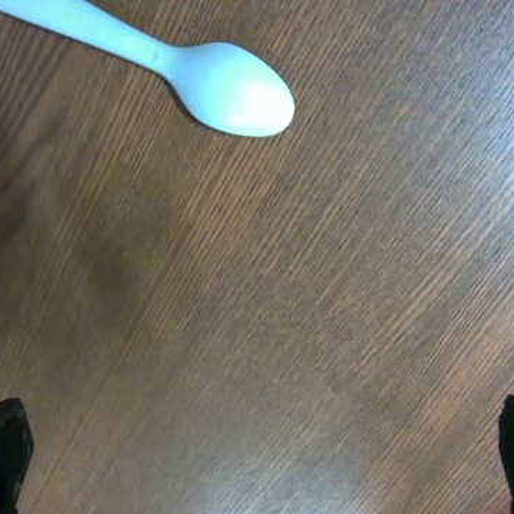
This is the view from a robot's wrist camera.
Viewed in portrait after an anticlockwise quarter-turn, does the white handle near <132, 49> lie toward the top or bottom?
bottom
If the white spoon near <233, 92> were knocked directly away from the white handle near <132, 49>, would it slide toward the left or right edge of the picture?
right
